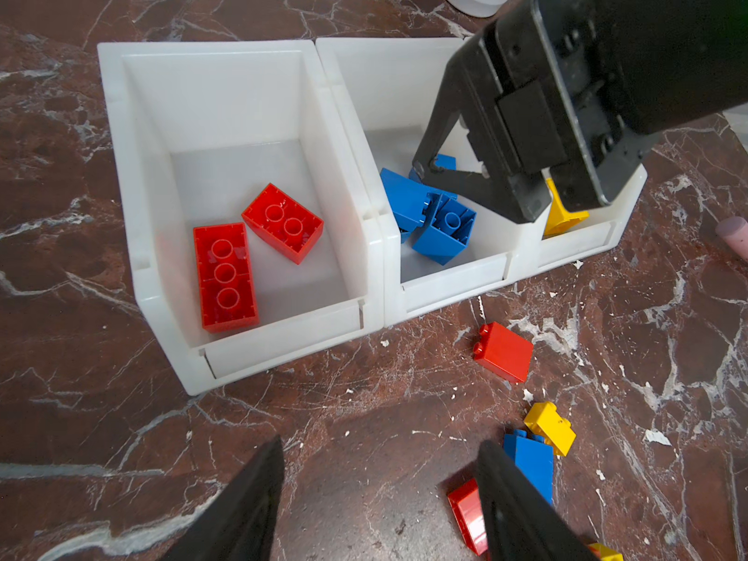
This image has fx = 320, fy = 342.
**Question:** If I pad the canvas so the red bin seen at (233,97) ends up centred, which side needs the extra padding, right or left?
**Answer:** left

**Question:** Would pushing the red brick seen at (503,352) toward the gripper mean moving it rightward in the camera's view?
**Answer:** no

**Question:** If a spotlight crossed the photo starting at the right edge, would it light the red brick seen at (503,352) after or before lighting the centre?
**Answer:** before

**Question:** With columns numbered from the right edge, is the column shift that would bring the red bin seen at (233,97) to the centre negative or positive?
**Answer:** negative

